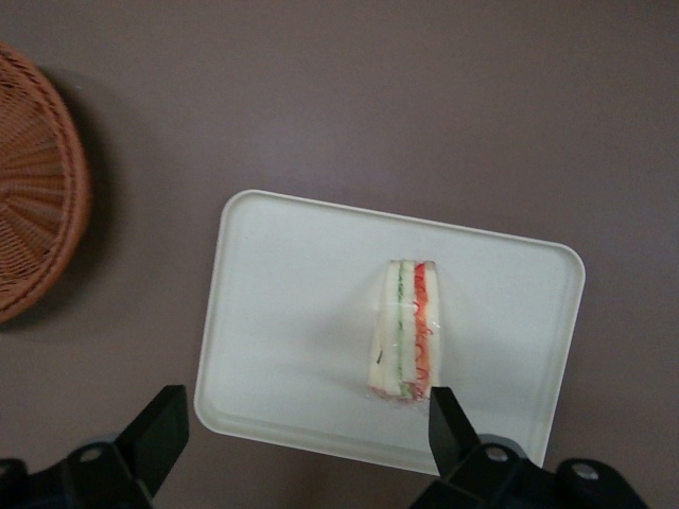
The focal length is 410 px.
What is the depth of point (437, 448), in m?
0.134
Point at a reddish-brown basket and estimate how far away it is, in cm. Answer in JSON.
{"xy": [31, 202], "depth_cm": 42.3}
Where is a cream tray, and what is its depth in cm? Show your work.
Location: (276, 319)
Opposite edges: (208, 308), (563, 371)
Apparent size = sqrt((563 - 208)^2 + (371 - 308)^2) = 361 px
Real size ≈ 37.7 cm
Depth = focal length * real size / apparent size = 410 * 37.7 / 361 = 42.8 cm
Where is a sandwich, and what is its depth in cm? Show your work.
Location: (406, 330)
Opposite edges: (404, 261), (404, 400)
Apparent size = 400 - 261 = 139 px
Real size ≈ 13.1 cm
Depth = focal length * real size / apparent size = 410 * 13.1 / 139 = 38.6 cm
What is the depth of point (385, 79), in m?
0.415
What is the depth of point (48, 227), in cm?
42.1
